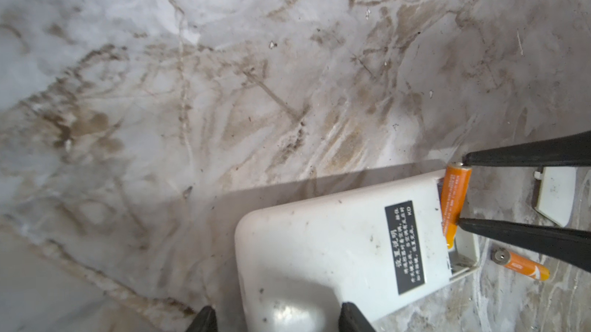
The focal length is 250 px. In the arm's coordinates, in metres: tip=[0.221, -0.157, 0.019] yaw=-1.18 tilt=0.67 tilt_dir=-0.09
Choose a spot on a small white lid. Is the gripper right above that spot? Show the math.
Small white lid: at (553, 197)
Where the gripper would land: (274, 322)
Offset right in the image: about 0.218 m
Offset up in the image: about 0.049 m
Image right, in the arm's axes = (cos(yaw), sin(yaw)) = (cos(-1.18), sin(-1.18)) = (0.381, -0.925)
Image up, in the arm's axes = (-sin(yaw), cos(yaw)) = (0.925, 0.381)
Move = offset right * image right + offset up * image up = 0.218 * (0.381, -0.925) + 0.049 * (0.925, 0.381) = (0.128, -0.183) m
Target = tip + move = (0.221, -0.157) + (0.128, -0.183) = (0.349, -0.340) m
Length of the move = sqrt(0.128^2 + (-0.183)^2) = 0.223 m
Lined up (within 0.02 m)? 0.223 >= 0.02, so no
